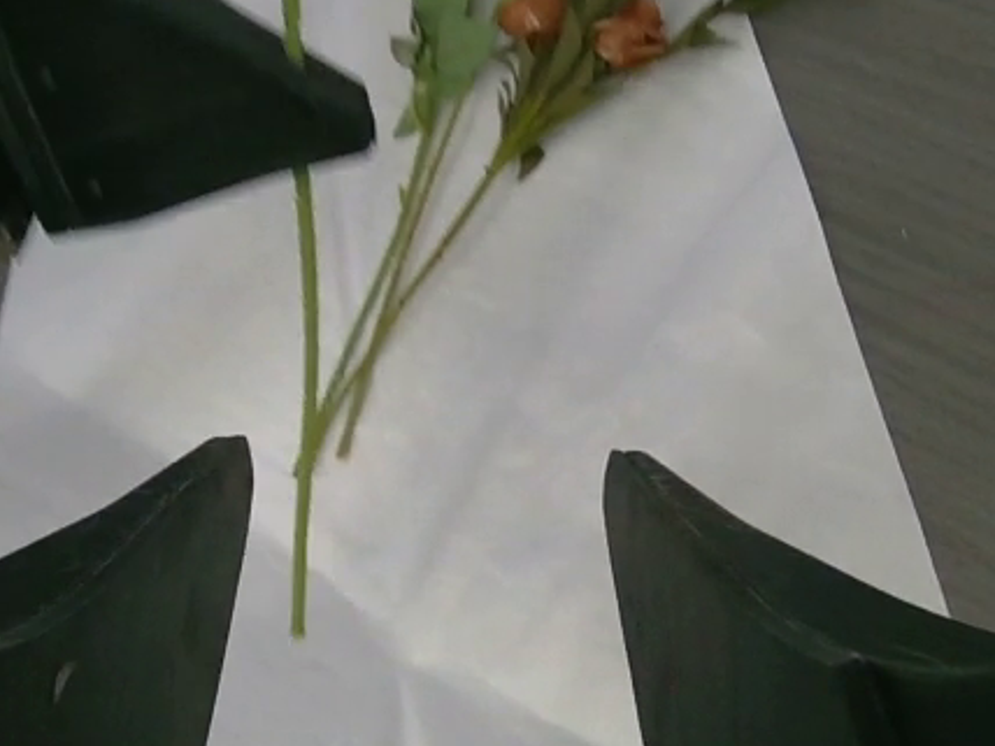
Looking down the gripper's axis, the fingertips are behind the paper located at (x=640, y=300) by 0.26 metres.
